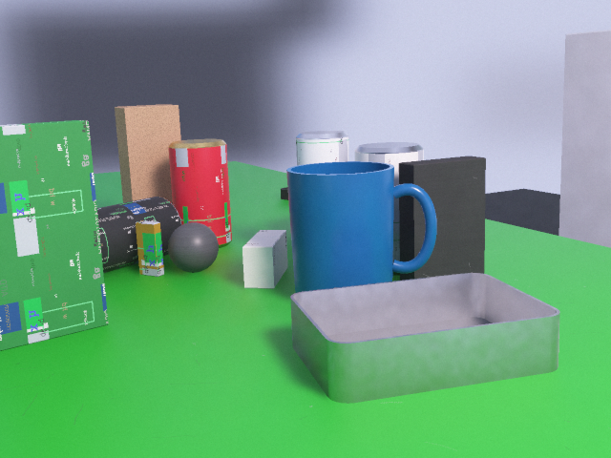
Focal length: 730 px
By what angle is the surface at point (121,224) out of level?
About 57 degrees
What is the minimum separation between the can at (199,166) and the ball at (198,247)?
About 0.07 m
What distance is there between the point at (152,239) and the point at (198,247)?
About 0.05 m
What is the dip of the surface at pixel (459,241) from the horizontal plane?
About 90 degrees
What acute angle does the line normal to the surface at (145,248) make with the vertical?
About 90 degrees
